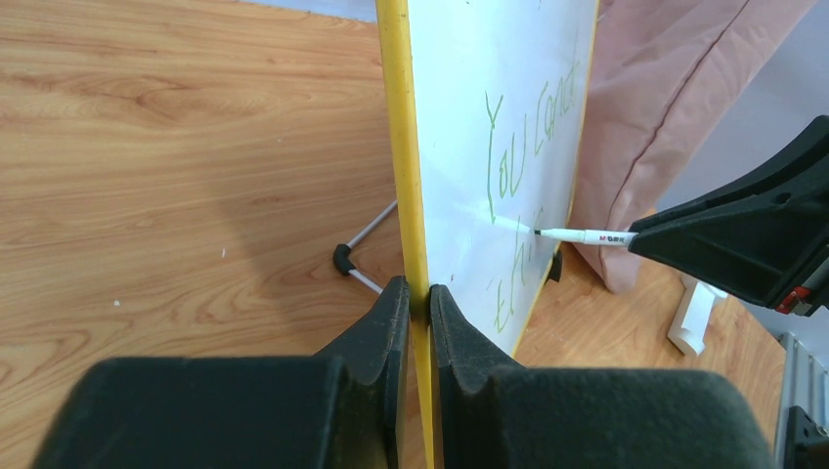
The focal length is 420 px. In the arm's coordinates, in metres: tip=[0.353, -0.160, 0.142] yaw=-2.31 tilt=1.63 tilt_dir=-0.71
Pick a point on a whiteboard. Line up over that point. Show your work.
Whiteboard: pixel (499, 51)
Where the gripper would land: (420, 291)
Gap right in the picture ≈ 0.000 m
Gap up in the picture ≈ 0.072 m
Picture right, in the arm's axes = (cos(yaw), sin(yaw)) = (cos(-2.31), sin(-2.31)) = (-0.674, -0.739)
Picture up, in the arm's axes = (-sin(yaw), cos(yaw)) = (0.739, -0.674)
Move = gap right × picture right + gap up × picture up = 0.000 × (-0.674, -0.739) + 0.072 × (0.739, -0.674) = (0.053, -0.049) m
Target = tip + move = (0.353, -0.160) + (0.053, -0.049) = (0.406, -0.209) m
Distance to move = √(0.053² + (-0.049)²) = 0.072 m
Lined up before the move (within 0.02 m)? 0.072 ≥ 0.02, so no
